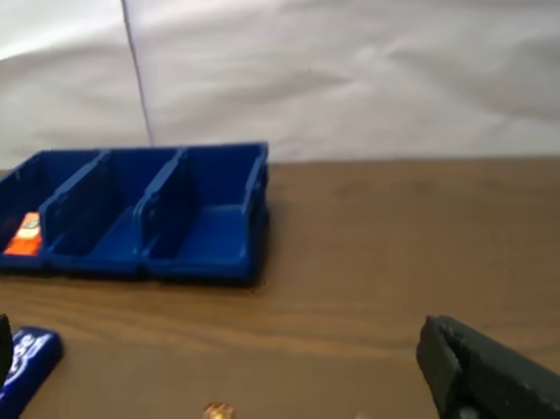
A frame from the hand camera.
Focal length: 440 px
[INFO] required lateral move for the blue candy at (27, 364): left
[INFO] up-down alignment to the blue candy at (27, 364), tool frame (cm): down by 19.2
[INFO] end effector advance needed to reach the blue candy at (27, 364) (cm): 14.0
